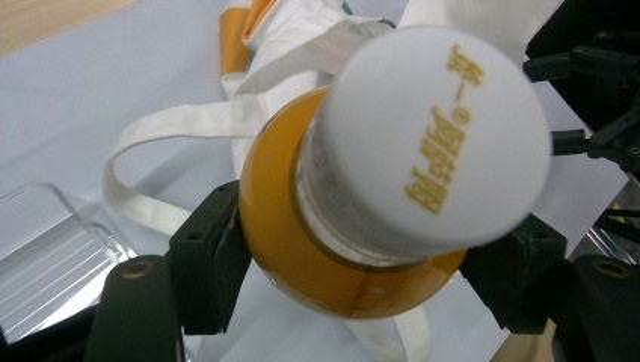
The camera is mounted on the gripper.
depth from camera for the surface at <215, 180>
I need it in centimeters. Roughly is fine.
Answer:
It's 30 cm away.
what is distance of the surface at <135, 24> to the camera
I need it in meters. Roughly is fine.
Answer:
Roughly 0.31 m from the viewpoint.
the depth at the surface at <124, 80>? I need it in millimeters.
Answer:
Estimated at 301 mm.
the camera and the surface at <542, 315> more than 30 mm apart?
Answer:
Yes
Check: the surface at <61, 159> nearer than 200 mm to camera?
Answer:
No
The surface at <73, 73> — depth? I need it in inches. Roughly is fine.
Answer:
11 in, roughly.
